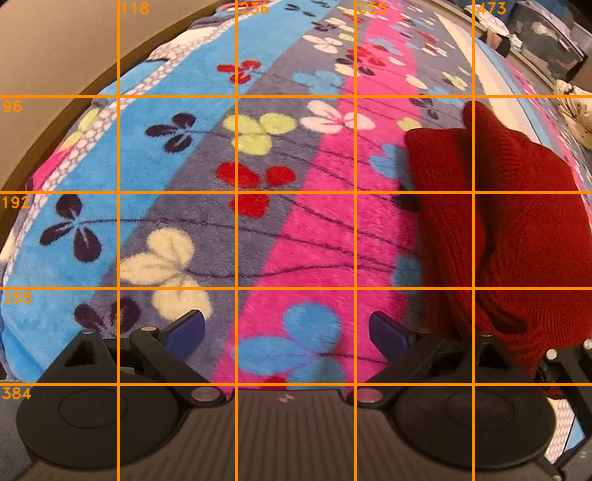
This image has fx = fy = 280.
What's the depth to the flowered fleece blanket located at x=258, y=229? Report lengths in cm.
20.2

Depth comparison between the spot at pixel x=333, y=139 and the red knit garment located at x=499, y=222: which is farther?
spot at pixel x=333, y=139

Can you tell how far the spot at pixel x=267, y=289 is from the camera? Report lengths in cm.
18.6

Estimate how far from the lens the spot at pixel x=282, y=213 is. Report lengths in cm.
21.1

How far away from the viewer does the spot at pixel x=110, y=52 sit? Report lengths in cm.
82.7

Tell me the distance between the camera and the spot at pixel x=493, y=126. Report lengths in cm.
19.7

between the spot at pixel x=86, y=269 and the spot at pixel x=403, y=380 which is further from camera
spot at pixel x=86, y=269

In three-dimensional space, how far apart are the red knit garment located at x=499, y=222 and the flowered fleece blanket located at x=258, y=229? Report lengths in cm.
18.7

